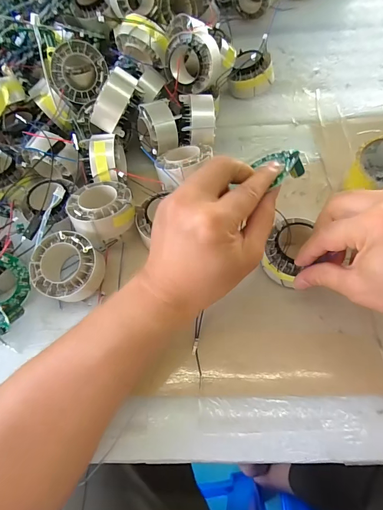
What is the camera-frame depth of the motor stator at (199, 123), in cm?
41.2
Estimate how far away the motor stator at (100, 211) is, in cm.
35.6
